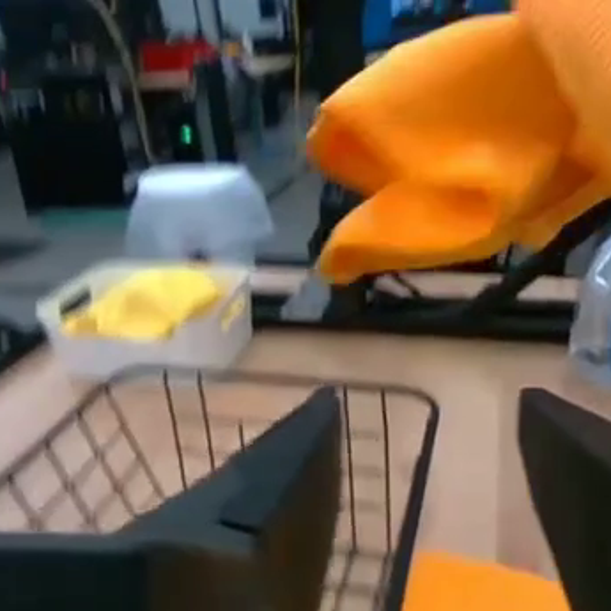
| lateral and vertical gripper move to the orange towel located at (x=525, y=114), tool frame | right 3 centimeters, up 6 centimeters |
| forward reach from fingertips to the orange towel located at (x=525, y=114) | 9 centimeters |
